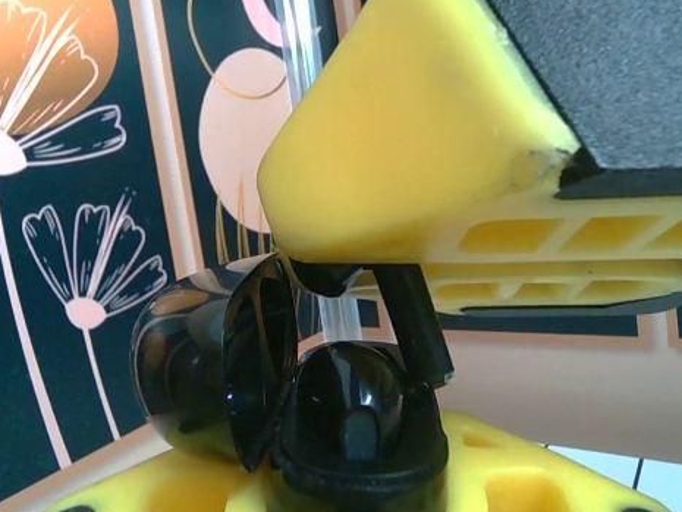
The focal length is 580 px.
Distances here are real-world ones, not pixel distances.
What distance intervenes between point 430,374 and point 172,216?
62.0 cm

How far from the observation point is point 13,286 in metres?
0.514

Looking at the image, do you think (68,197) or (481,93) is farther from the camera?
(68,197)

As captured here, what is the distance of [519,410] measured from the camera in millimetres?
768

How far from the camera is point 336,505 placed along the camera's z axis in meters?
0.067

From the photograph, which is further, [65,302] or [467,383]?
[467,383]

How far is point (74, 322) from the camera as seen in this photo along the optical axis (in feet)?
1.835

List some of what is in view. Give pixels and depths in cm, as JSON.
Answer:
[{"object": "black charging case", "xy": [352, 442], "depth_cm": 7.1}]

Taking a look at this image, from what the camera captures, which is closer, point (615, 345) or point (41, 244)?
point (41, 244)

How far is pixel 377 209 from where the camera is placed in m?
0.065

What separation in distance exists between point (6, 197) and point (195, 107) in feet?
0.824

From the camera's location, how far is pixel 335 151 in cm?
6.9

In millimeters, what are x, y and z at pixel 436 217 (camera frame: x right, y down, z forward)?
(10, -4, 62)

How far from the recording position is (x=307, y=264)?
77mm

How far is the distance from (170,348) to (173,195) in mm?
611

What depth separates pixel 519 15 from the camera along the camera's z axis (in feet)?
0.189

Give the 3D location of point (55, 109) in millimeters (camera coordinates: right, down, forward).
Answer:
(-272, -140, 546)
